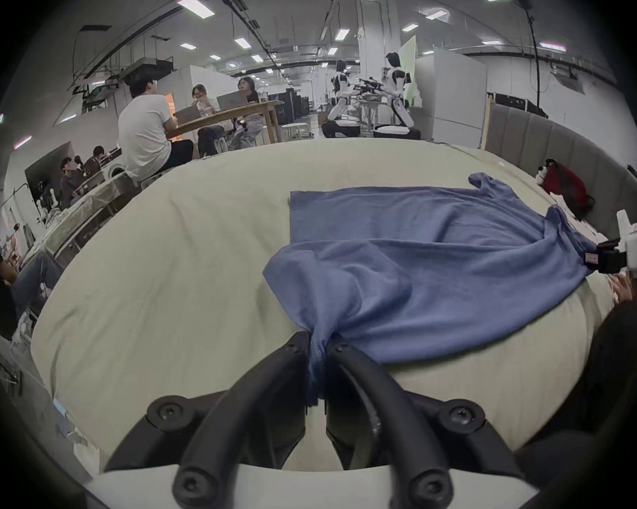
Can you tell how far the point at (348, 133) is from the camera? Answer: 310.6cm
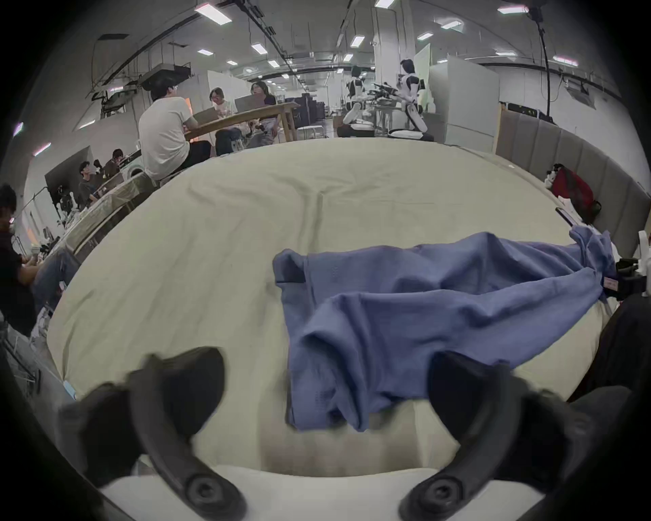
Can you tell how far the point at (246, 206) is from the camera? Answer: 32.1cm
